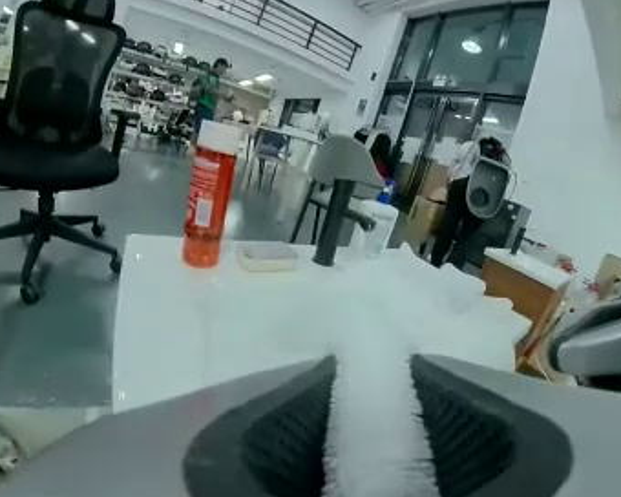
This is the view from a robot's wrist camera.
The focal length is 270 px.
Please determine how far apart the surface at (377, 72) and the surface at (393, 373) are. Give it in m. Leave out the unit. 6.704
Could you tell me how far apart the surface at (468, 295) and the surface at (550, 351) really are (m)? Leave out the unit. 0.475
Camera distance of the surface at (393, 373) (m)? Leave out the unit. 0.311
Depth of the surface at (377, 72) from the viewer (m)? Leave out the unit. 5.390
How far off is the surface at (285, 357) from whoever took this picture (m)? Leave out the unit. 0.311
What's the straight distance from the surface at (289, 331) over to the surface at (285, 357) (m)? Leave out the unit. 0.050
The surface at (289, 331) is how far from the camera (m)? Leave out the unit. 0.358
The surface at (468, 295) and the surface at (331, 170): which of them is farther from the lens? surface at (331, 170)
